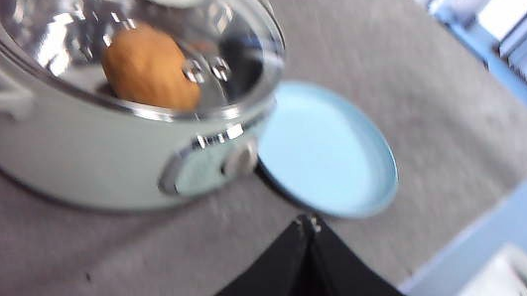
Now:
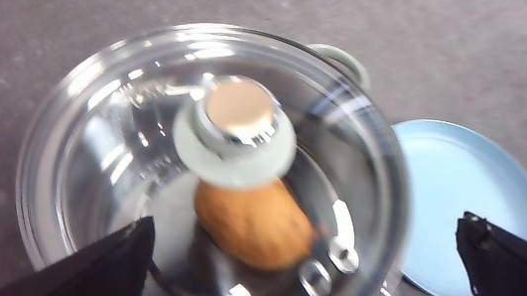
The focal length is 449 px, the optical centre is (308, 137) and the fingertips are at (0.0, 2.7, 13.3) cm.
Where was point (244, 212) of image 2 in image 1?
[146, 56]
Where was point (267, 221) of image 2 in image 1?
[163, 65]
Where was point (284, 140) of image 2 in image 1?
out of view
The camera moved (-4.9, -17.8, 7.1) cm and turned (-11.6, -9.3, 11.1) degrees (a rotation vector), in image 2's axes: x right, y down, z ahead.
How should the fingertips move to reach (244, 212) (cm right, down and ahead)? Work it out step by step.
Match in image 1: (146, 56)
Lens distortion: small
With the camera's turn undone = (146, 56) rotated by (11.6, 9.3, -11.1) degrees = (197, -9)
Parallax in y = -9 - 212 = -221 px
Pixels from centre = -9 - 137 = -146 px
Depth = (focal length * move down - pixels from centre * move ahead) / parallax = (449 * (-17.8) - (-146) * 7.1) / (-221) = (-7992.2 - (-1036.6)) / (-221) = -6955.6 / (-221) = 31.5 cm
Right of the camera = (x - centre x) * depth / focal length = (244 - 308) * 31.5 / 449 = -4.5 cm
Down from the camera = (y - centre y) * depth / focal length = (212 - 137) * 31.5 / 449 = 5.3 cm
From the fingertips = (right, down, depth) - fingertips = (-4.5, 5.3, 31.5) - (0.0, 2.7, 13.3) = (-4.5, 2.6, 18.2) cm
Would closing now pinch that exact spot? no
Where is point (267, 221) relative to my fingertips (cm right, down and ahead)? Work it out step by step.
Match in image 1: (163, 65)
Lens distortion: small
With the camera's turn undone = (163, 65) rotated by (11.6, 9.3, -11.1) degrees = (215, -4)
Parallax in y = -4 - 221 = -225 px
Pixels from centre = -4 - 137 = -141 px
Depth = (focal length * move down - pixels from centre * move ahead) / parallax = (449 * (-17.8) - (-141) * 7.1) / (-225) = (-7992.2 - (-1001.1)) / (-225) = -6991.1 / (-225) = 31.1 cm
Right of the camera = (x - centre x) * depth / focal length = (267 - 308) * 31.1 / 449 = -2.8 cm
Down from the camera = (y - centre y) * depth / focal length = (221 - 137) * 31.1 / 449 = 5.8 cm
From the fingertips = (right, down, depth) - fingertips = (-2.8, 5.8, 31.1) - (0.0, 2.7, 13.3) = (-2.8, 3.1, 17.8) cm
Would closing now pinch that exact spot? no
